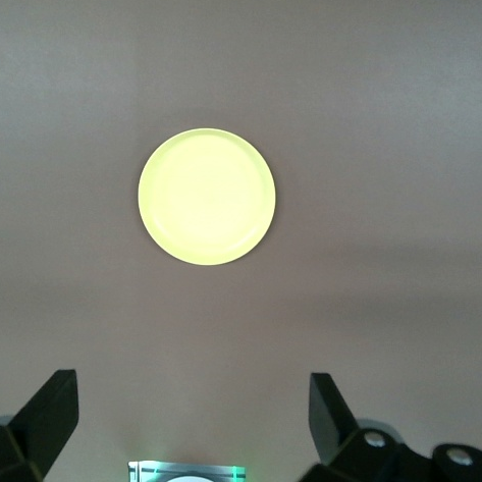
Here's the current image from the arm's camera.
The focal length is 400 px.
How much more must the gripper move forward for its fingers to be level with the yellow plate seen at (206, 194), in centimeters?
39.3
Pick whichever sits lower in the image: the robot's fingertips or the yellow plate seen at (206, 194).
the robot's fingertips
